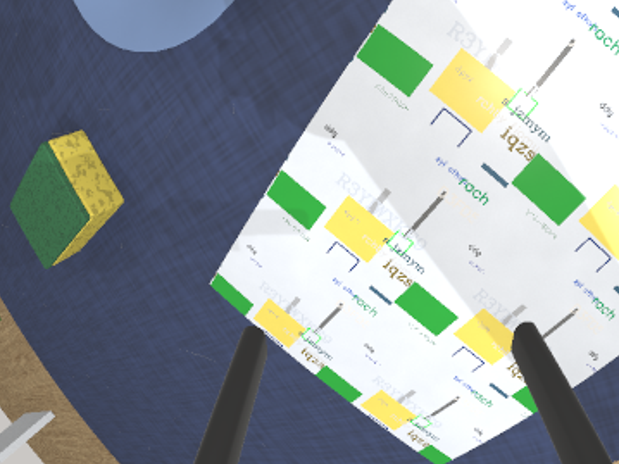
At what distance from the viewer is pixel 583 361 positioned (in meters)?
0.212

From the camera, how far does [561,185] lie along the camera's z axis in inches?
7.25

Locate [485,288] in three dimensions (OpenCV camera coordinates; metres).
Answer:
(0.090, 0.030, 0.221)

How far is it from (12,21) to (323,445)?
43.8cm

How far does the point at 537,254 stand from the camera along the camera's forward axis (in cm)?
20.2

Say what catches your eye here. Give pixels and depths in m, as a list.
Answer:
- sponge (64, 197): 0.283 m

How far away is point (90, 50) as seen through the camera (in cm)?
27.5

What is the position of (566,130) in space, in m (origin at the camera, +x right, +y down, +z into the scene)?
(0.113, -0.044, 0.173)

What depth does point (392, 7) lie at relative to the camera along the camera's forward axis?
185 millimetres

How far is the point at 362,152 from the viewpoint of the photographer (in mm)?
221

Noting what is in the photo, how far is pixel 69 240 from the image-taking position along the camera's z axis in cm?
30.2

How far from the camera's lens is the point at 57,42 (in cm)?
28.8
